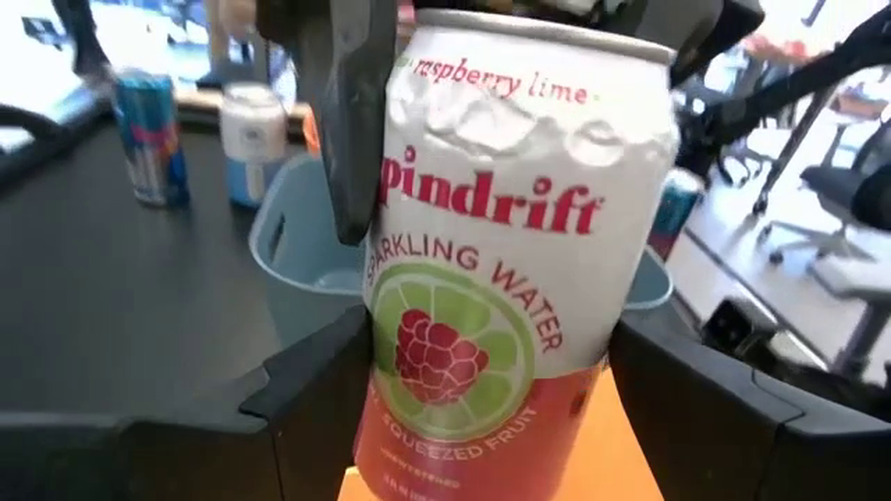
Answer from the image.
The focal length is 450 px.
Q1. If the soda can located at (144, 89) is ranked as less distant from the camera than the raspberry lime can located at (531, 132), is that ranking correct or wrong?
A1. wrong

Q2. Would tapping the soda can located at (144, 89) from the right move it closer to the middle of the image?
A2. no

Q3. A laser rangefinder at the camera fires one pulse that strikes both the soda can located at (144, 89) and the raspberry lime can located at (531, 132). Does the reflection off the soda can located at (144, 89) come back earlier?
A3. no

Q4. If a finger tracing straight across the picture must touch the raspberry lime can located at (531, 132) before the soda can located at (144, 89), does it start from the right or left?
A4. right

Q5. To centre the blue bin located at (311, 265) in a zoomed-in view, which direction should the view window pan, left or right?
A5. left

